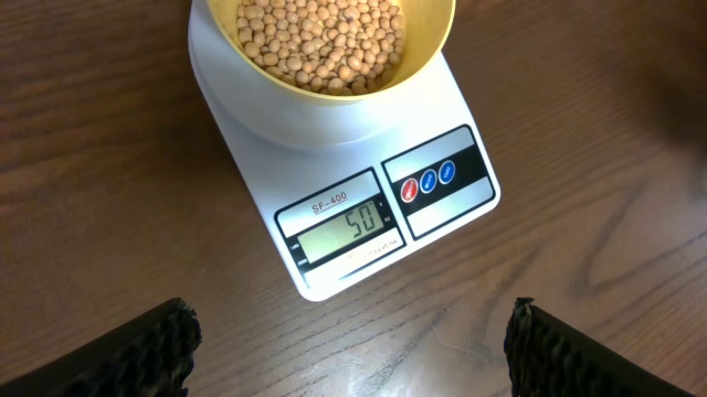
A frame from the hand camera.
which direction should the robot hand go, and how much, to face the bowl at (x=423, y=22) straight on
38 mm right; 73 mm up
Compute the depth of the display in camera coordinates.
225 mm
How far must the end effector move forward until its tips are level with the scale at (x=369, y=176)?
138 mm
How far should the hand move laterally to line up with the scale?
8 mm right
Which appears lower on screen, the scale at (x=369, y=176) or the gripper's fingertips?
the gripper's fingertips
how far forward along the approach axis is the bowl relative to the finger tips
152 mm
